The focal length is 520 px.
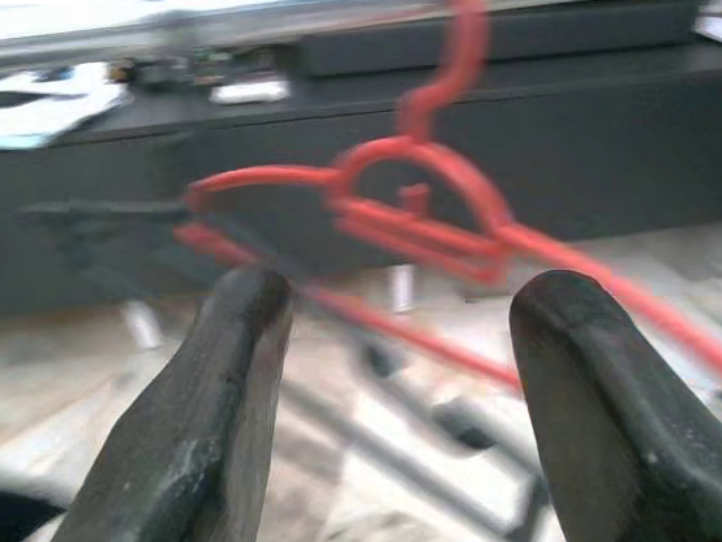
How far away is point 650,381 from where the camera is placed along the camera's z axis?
0.218ft

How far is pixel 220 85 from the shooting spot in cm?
88.0

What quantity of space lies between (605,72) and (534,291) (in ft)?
3.00

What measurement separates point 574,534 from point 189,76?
986 millimetres

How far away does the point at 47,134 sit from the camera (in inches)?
30.19

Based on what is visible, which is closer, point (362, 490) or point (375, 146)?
point (375, 146)

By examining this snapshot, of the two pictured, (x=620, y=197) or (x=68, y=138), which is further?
(x=620, y=197)

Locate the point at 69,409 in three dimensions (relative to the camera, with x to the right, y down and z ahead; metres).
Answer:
(-0.570, 0.272, 1.009)

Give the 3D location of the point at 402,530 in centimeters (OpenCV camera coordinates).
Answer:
(6.5, 41.1, 81.4)

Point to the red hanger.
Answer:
(413,211)

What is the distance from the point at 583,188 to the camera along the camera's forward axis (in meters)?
0.97

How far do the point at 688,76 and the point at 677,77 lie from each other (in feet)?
0.07

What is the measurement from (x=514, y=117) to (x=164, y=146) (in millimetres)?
566

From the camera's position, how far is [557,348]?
8.2cm

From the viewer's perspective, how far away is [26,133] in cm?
77.1

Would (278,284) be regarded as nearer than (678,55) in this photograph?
Yes

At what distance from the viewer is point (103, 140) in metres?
0.81

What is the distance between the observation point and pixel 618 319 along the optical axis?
0.08 meters
